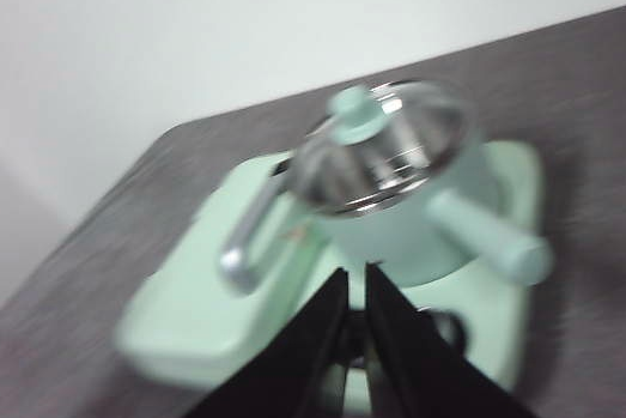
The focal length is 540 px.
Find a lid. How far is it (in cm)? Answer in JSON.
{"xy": [388, 135], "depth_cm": 42.5}
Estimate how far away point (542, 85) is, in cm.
63.5
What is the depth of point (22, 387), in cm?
64.5
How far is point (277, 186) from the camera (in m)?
0.480
